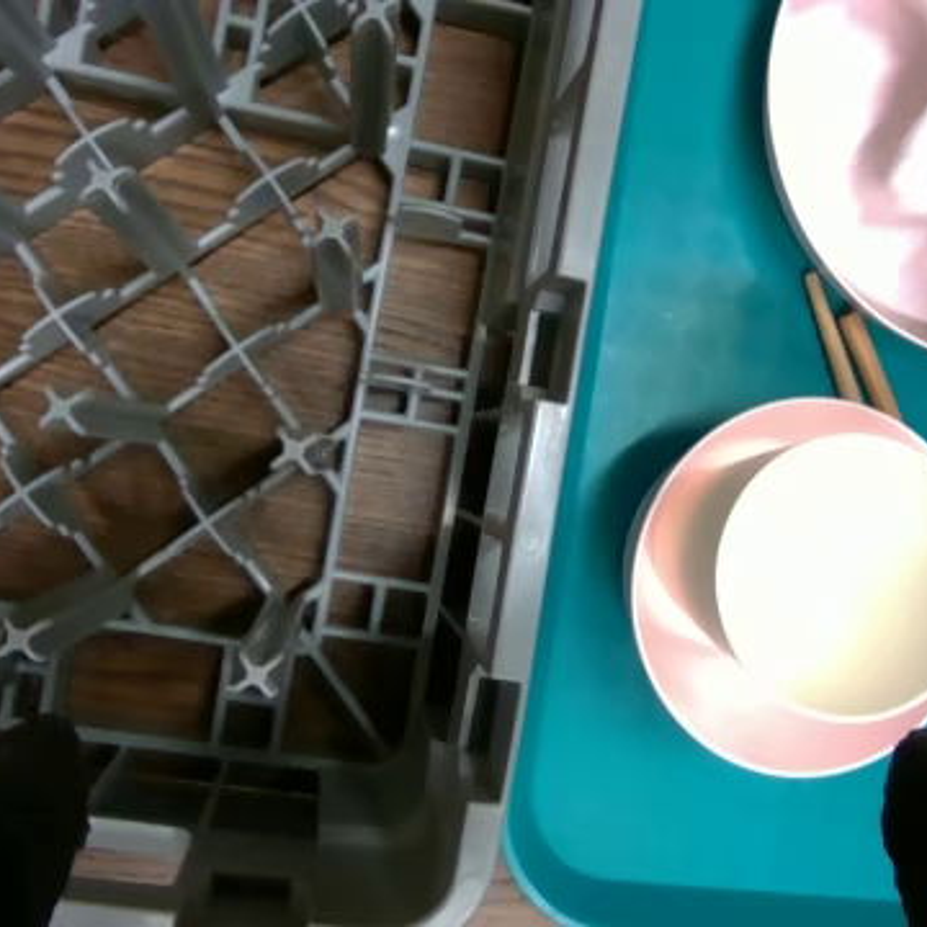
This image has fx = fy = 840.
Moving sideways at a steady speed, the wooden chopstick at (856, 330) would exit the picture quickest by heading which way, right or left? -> right
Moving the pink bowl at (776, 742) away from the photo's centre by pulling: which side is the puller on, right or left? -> right
